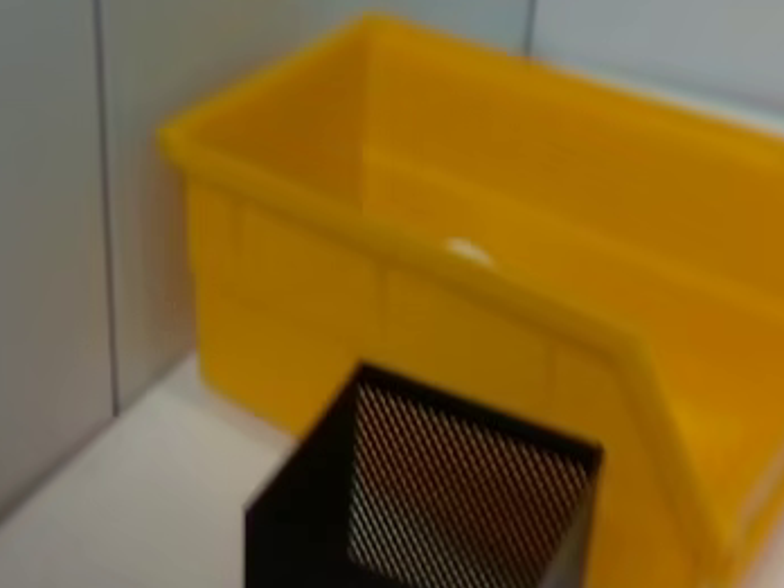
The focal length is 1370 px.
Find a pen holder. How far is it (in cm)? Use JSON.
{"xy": [435, 521], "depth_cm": 40.5}
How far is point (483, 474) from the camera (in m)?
0.39
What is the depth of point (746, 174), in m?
0.50
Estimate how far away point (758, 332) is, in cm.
50.9
